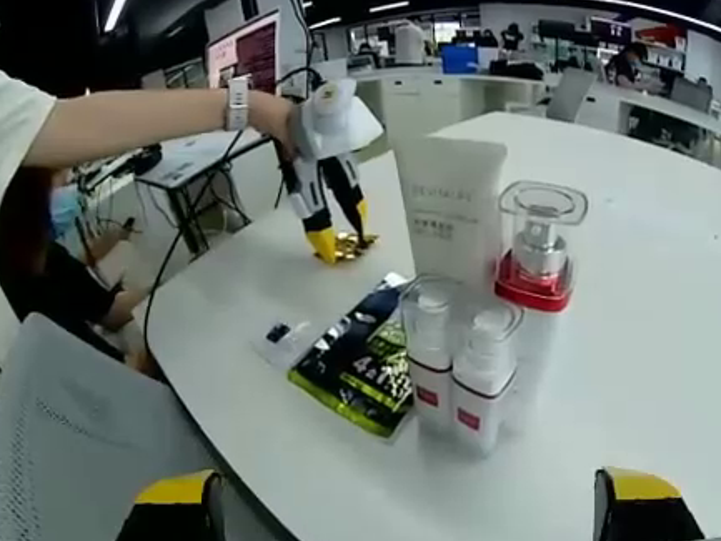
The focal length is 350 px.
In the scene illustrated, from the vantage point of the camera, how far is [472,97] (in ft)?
7.873

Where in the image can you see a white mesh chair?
(82, 453)

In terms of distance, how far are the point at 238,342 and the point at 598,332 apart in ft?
1.164

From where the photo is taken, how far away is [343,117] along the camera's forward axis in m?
0.307

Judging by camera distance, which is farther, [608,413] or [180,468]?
[180,468]

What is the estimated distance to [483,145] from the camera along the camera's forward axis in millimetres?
139

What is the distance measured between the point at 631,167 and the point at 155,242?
1.823m

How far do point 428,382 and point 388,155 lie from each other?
66.2cm

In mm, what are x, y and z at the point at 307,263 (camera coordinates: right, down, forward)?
(-68, -9, 444)

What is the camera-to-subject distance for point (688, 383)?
0.191 m

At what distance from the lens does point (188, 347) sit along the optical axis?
0.363 m

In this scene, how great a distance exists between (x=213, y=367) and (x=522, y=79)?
251.5cm

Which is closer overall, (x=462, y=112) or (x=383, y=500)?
(x=383, y=500)

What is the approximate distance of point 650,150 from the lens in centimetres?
68.6

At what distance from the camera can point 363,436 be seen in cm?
23.5

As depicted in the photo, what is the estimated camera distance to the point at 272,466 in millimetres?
228

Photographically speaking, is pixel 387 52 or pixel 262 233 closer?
pixel 262 233

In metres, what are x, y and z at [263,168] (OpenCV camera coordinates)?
(-0.596, -0.627, 2.046)
